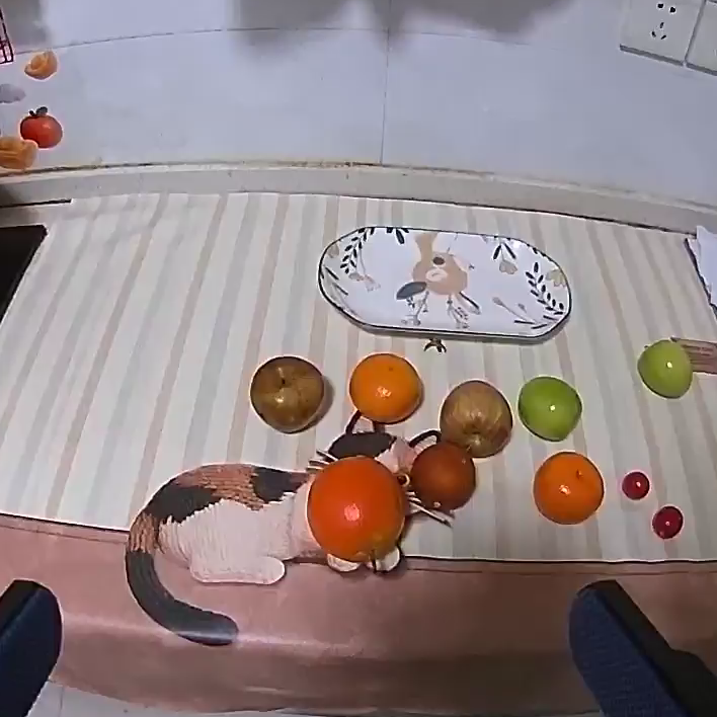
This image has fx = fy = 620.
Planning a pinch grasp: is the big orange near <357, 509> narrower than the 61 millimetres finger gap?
No.
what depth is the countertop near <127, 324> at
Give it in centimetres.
64.5 centimetres.
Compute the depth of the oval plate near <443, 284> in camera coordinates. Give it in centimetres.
66.5 centimetres.
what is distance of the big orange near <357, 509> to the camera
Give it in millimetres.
456 millimetres.
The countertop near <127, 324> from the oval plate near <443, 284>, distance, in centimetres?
34.6 centimetres.
